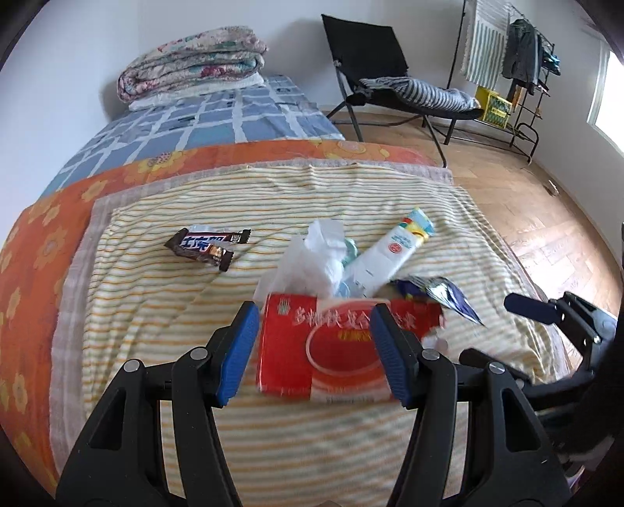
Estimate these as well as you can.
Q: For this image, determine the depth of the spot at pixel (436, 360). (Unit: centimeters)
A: Close to 6.9 cm.
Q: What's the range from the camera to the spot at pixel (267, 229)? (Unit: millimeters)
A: Close to 266 mm.
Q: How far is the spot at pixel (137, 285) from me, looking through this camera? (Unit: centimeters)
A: Roughly 19.8 cm.
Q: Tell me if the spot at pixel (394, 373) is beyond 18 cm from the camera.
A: No.
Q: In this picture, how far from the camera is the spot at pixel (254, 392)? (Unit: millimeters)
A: The depth is 156 mm.
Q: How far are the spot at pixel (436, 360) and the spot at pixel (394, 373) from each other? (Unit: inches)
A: roughly 0.7 in
